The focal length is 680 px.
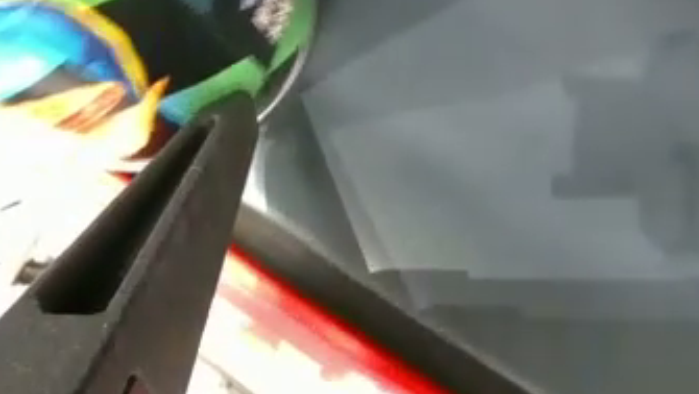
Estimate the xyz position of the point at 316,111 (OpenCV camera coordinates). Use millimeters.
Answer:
(-7, -18, 145)

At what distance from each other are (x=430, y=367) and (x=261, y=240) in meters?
0.044

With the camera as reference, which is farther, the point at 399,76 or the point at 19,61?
the point at 399,76

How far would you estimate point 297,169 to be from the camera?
0.146 m

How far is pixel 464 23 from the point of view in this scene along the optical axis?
0.140 meters

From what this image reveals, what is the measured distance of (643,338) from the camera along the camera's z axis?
0.407 ft

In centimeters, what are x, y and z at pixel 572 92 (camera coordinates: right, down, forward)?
(4.5, -2.1, 13.3)

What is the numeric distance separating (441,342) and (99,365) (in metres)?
0.074

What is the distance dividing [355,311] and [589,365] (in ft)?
0.156

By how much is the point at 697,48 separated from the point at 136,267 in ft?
0.367

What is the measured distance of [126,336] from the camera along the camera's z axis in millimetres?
83

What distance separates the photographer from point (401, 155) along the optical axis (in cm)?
13.9

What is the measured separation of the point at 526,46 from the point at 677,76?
32 mm

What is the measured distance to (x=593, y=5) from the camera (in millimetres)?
135

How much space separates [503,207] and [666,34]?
0.164 feet

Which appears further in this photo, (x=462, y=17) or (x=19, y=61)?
(x=462, y=17)

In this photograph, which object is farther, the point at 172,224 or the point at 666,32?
the point at 666,32

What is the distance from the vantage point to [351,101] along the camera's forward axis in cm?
14.3

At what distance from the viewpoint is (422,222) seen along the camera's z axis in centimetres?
13.7

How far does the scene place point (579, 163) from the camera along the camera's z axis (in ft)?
0.428

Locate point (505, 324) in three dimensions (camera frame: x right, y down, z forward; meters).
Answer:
(0.030, 0.025, 0.132)
